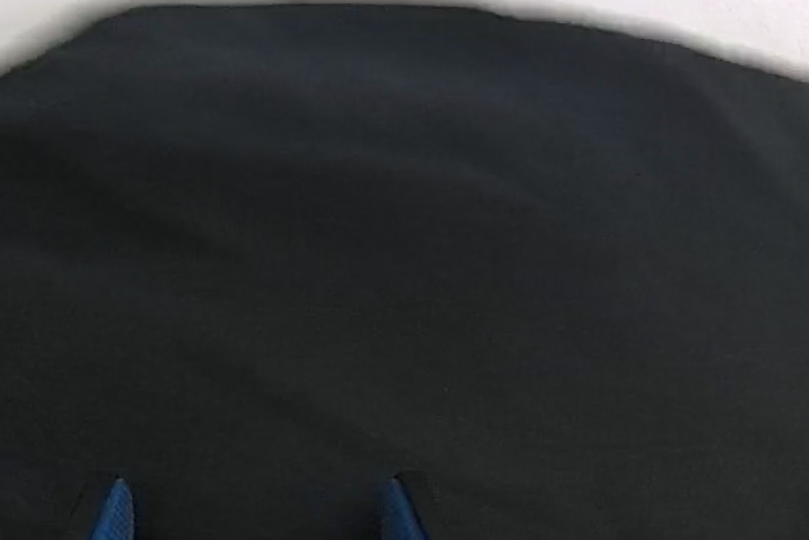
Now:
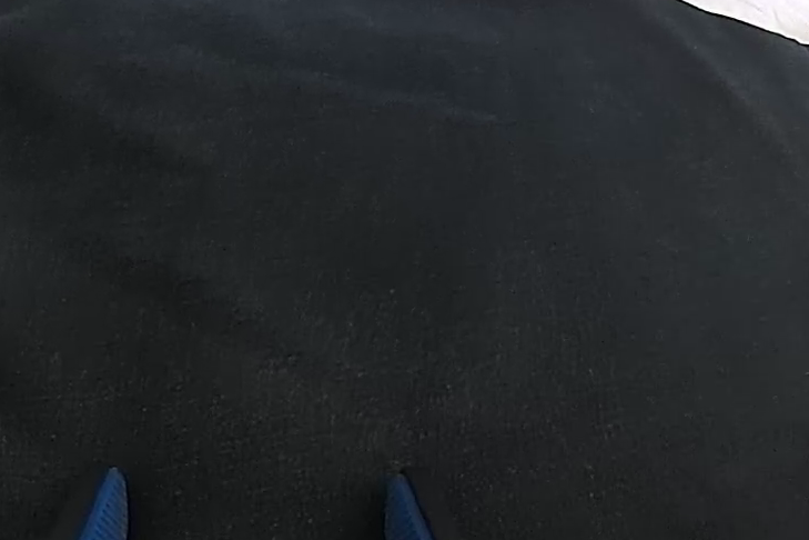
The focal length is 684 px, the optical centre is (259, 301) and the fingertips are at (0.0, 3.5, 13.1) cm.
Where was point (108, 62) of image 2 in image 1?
[143, 141]
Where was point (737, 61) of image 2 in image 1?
[759, 112]
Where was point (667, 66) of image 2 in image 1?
[690, 123]
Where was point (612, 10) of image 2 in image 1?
[637, 68]
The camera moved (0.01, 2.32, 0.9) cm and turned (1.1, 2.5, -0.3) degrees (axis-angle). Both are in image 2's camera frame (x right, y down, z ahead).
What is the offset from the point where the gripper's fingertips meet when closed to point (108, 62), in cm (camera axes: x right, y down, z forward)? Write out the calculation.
Same point in image 1: (143, 141)
Lens distortion: too large to triangulate
Depth by eye: about 15.1 cm
Right of the camera: about -3.5 cm
Down from the camera: about -5.6 cm
From the fingertips = (right, down, depth) - fingertips = (-3.5, -5.6, 15.1) - (0.0, 3.5, 13.1) = (-3.5, -9.1, 2.0) cm
Between the fingers? no
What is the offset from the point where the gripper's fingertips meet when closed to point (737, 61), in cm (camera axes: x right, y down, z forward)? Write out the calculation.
Same point in image 1: (759, 112)
Lens distortion: too large to triangulate
Depth by eye: about 17.2 cm
Right of the camera: about 15.6 cm
Down from the camera: about -7.8 cm
From the fingertips = (right, down, depth) - fingertips = (15.6, -7.8, 17.2) - (0.0, 3.5, 13.1) = (15.6, -11.3, 4.1) cm
Between the fingers? no
